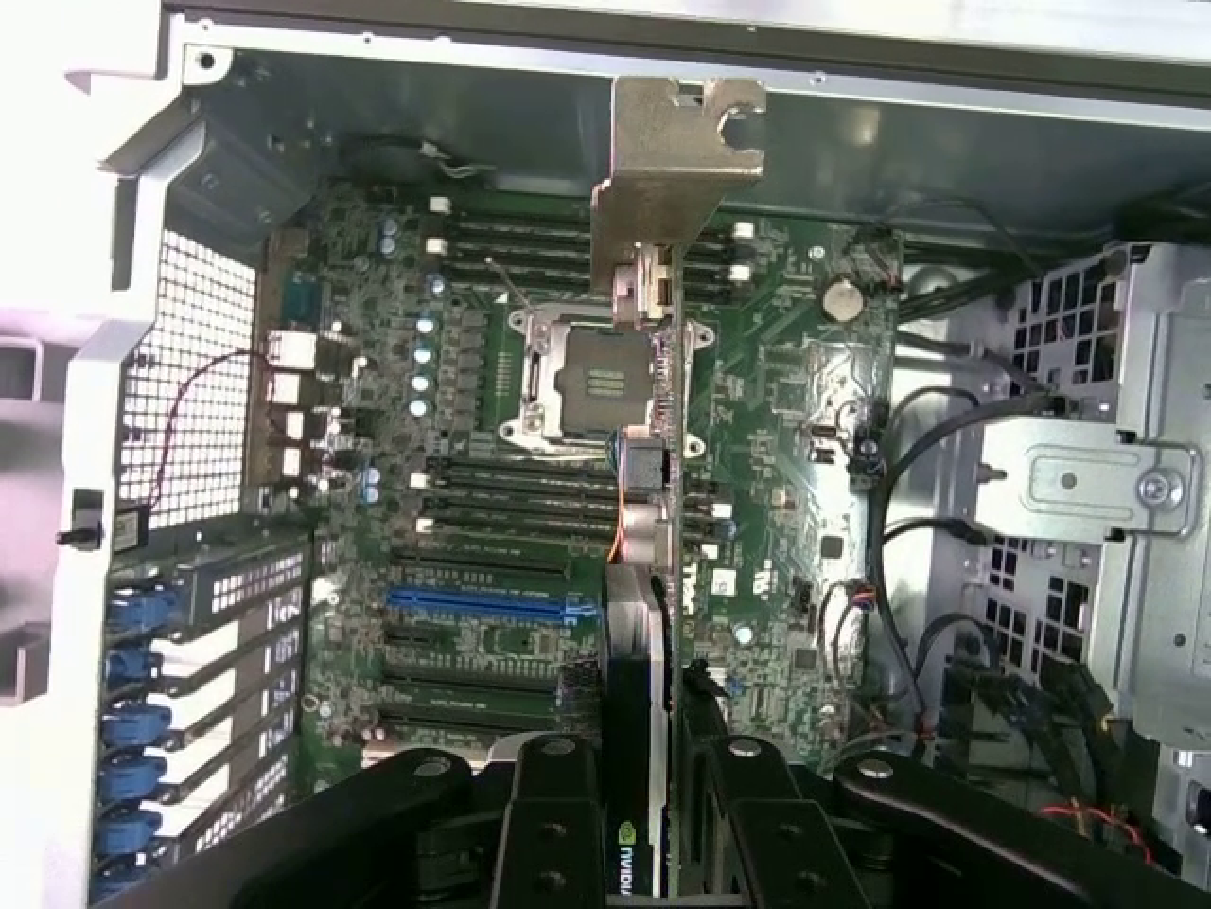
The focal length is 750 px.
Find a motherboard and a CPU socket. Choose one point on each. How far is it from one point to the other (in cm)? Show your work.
Motherboard: pixel (468, 497), depth ≈ 37.4 cm
CPU socket: pixel (587, 368), depth ≈ 37.1 cm
Difference across the image ≈ 8.8 cm
Depth difference = 37.4 - 37.1 = 0.3 cm
Straight-line distance = √(difference across the image² + depth difference²) = √(8.8² + 0.3²) = 8.8 cm
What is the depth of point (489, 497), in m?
0.375
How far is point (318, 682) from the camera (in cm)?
38.3
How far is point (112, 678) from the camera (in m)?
0.257
